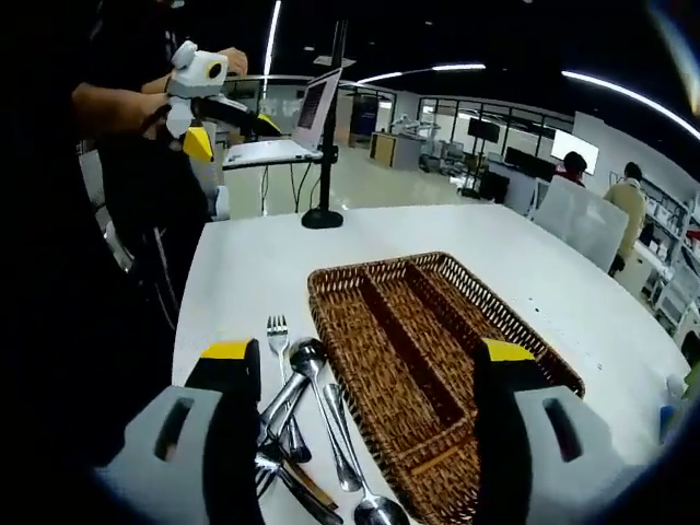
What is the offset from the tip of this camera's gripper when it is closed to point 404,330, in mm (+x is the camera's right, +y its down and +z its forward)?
(37, 45, 123)

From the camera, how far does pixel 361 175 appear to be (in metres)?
4.205

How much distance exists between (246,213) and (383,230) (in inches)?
88.41

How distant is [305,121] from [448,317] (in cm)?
69.5

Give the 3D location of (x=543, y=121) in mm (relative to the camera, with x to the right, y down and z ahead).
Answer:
(3931, -2647, 3334)

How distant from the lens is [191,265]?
35.6cm

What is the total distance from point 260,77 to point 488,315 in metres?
7.151

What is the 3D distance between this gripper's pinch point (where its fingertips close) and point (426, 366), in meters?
0.126

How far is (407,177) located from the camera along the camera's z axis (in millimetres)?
4464

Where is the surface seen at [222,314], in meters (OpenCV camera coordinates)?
(-0.201, 0.102, 0.278)

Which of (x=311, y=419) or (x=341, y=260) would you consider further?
(x=341, y=260)

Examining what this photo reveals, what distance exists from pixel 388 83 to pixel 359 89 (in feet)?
2.854

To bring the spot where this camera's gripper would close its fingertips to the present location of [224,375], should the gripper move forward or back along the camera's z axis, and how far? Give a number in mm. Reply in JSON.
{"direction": "back", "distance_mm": 59}

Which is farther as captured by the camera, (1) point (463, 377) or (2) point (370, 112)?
(2) point (370, 112)

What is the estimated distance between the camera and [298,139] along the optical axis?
2.315 feet

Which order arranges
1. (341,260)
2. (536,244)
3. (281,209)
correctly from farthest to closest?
(281,209) > (536,244) > (341,260)

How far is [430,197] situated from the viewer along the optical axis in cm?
357.7

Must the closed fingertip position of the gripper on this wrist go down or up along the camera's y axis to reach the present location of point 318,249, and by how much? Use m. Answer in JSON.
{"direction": "up", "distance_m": 0.043}

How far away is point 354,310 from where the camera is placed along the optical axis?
32.3cm

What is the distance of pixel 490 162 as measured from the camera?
149.50 inches

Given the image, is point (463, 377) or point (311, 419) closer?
point (311, 419)

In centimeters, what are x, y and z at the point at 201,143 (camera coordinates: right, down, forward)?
(-15.6, -9.7, 17.0)

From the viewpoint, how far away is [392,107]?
5.583m

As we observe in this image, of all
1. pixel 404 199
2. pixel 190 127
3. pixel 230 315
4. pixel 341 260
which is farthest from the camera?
pixel 404 199

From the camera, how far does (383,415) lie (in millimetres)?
191

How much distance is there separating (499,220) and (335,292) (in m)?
0.709

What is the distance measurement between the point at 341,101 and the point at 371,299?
6.892 m
